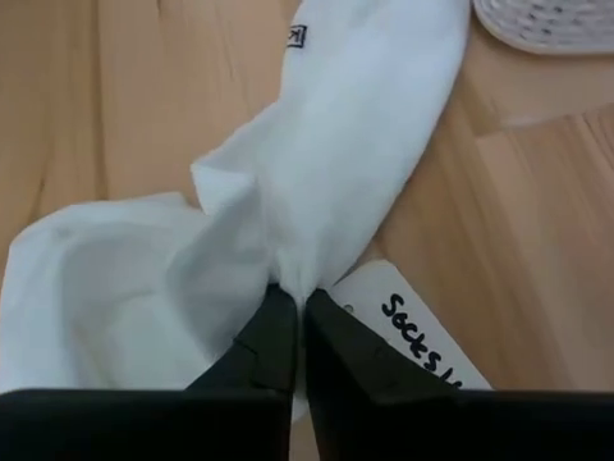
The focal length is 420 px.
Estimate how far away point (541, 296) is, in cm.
9.6
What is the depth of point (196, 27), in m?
0.13
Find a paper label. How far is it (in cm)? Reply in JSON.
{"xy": [372, 293], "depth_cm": 10.3}
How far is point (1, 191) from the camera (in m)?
0.13
